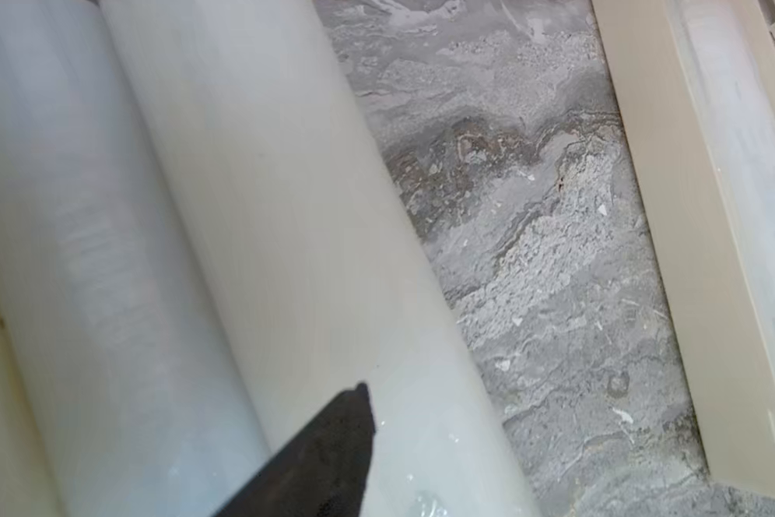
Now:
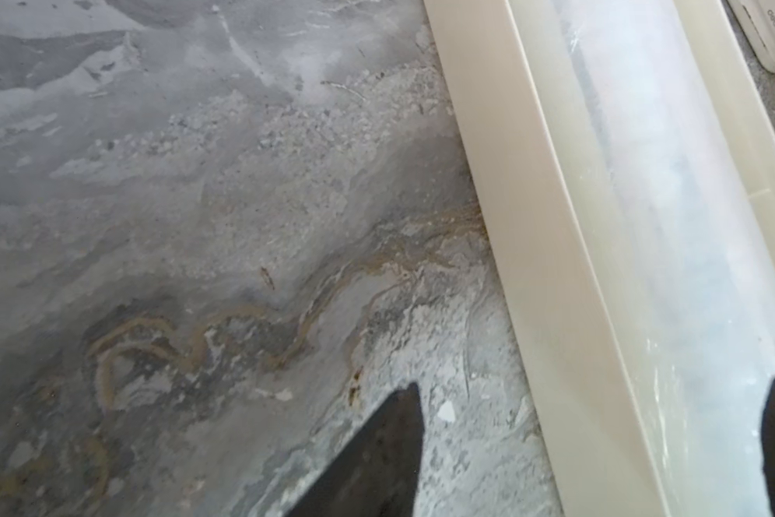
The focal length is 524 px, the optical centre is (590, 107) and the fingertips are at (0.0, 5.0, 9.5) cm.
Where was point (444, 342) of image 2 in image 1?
[601, 176]
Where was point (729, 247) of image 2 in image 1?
[765, 150]
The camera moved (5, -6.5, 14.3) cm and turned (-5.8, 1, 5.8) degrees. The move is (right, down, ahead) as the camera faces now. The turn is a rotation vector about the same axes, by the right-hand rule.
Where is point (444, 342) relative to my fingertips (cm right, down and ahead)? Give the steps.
Match in image 1: (601, 176)
Lens distortion: small
Corrected for the turn = (601, 176) rotated by (5.8, -1, -5.8) degrees = (596, 122)
Shift in y = 122 - 342 = -220 px
Pixels from centre = 122 - 107 = 15 px
Depth = (focal length * move down - pixels from centre * move ahead) / shift = (524 * (-6.5) - 15 * 14.3) / (-220) = (-3406 - 214.5) / (-220) = -3620.5 / (-220) = 16.5 cm
Right of the camera: about -4.6 cm
Down from the camera: about 6.9 cm
From the fingertips = (right, down, depth) - fingertips = (-4.6, 6.9, 16.5) - (0.0, 5.0, 9.5) = (-4.6, 1.9, 7.0) cm
Between the fingers? no
